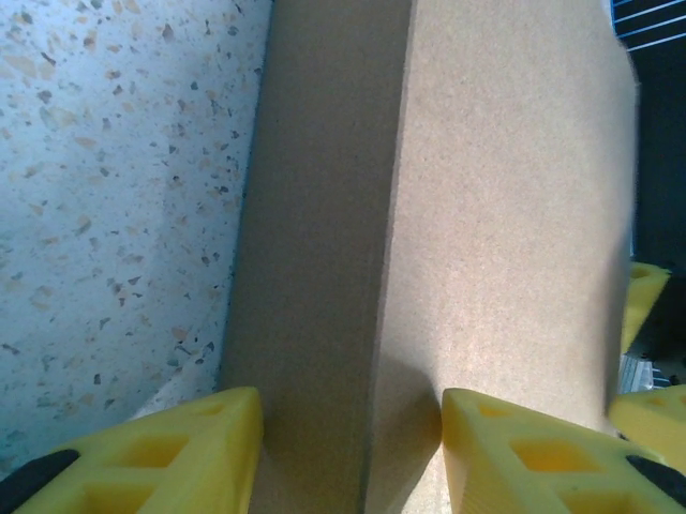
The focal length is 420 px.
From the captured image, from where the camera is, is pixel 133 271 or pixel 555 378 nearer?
pixel 133 271

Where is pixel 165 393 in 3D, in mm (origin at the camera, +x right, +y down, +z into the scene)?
(-43, 34, 102)

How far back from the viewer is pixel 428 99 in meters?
0.092

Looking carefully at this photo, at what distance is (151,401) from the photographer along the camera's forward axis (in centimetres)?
9.9

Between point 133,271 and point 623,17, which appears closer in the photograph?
point 133,271

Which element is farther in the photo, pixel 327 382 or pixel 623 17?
pixel 623 17

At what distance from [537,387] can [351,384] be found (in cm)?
8.6

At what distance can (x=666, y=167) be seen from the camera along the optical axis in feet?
1.786

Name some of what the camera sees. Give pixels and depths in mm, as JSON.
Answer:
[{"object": "box", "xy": [536, 257], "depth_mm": 136}]

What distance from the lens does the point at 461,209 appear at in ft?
0.335

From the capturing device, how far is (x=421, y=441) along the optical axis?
0.287 feet

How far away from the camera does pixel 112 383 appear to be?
93 mm

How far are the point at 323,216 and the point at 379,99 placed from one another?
2.7 cm

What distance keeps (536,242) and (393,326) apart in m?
0.079

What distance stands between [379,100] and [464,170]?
0.030 m

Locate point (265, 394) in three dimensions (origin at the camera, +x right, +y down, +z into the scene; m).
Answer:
(-0.018, 0.032, 0.095)

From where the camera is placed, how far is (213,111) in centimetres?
11.0

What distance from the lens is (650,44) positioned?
498mm
